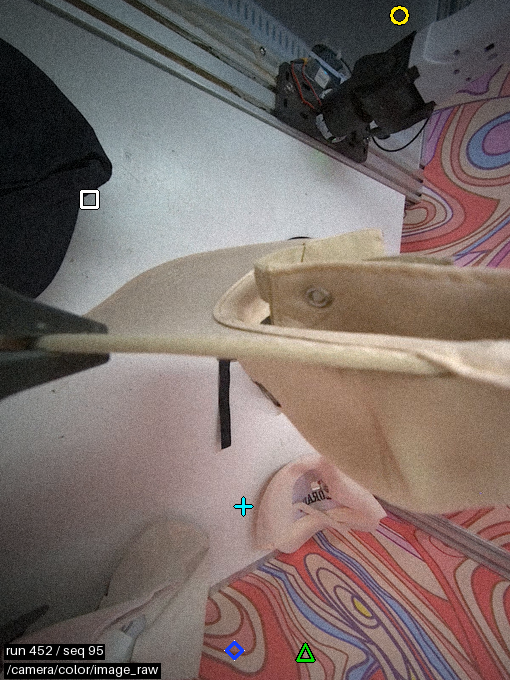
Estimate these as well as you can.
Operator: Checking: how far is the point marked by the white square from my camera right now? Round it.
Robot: The camera is 30 cm from the point marked by the white square.
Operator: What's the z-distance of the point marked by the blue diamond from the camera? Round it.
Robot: That's 40 cm.
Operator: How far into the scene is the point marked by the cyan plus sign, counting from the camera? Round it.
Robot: About 46 cm from the camera.
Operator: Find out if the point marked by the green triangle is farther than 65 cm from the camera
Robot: no
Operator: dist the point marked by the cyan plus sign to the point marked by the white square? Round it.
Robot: It's about 47 cm.
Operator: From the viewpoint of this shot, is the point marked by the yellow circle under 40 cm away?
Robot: no
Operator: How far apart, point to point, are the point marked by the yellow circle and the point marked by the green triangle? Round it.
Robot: ~108 cm
